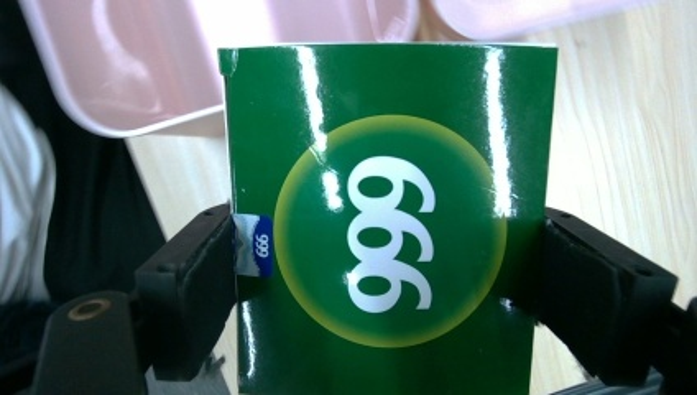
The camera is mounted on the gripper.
Question: So which is further, the spot at (x=267, y=311) or the spot at (x=607, y=163)?
Answer: the spot at (x=607, y=163)

Question: What's the as-the-crow-flies distance from the spot at (x=418, y=348) to the spot at (x=480, y=292) in cm?
Answer: about 2.0cm

Question: Could you estimate how far the spot at (x=58, y=144) is from the camera in cm?
Answer: about 33.1cm

